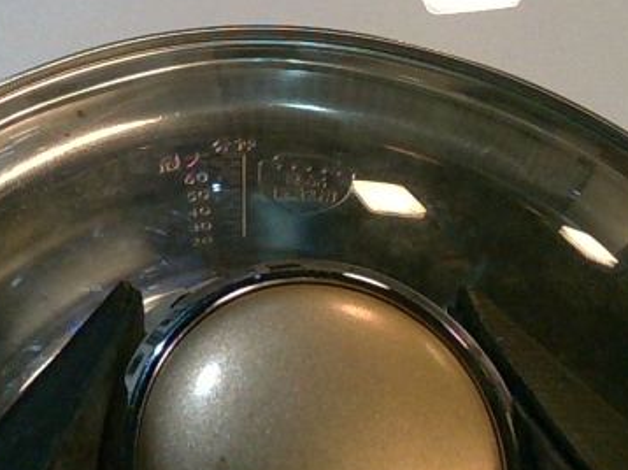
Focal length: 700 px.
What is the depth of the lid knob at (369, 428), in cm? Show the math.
Real size ≈ 3.9 cm
Opposite edges: (137, 428), (499, 428)
Size in the image = 499 - 137 = 362 px
Distance = focal length × real size / size in the image = 700 × 3.9 / 362 = 7.5 cm
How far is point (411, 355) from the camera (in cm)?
8.1
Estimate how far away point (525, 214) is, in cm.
18.0
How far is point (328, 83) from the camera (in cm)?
19.0
